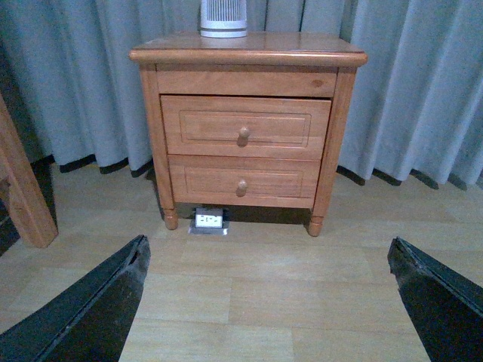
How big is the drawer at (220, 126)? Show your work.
Real size ≈ 35.0 cm
Edges: (164, 124), (325, 130)
Apparent size = √((325 - 164)² + (130 - 124)²) = 161 px
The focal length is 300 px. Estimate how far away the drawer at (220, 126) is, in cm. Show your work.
Depth = focal length × real size / apparent size = 300 × 35.0 / 161 = 65.2 cm
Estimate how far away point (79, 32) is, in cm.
79.2
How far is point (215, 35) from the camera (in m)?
0.698
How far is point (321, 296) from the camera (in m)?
0.693
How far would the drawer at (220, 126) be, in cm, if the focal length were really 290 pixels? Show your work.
Depth = focal length × real size / apparent size = 290 × 35.0 / 161 = 63.0 cm
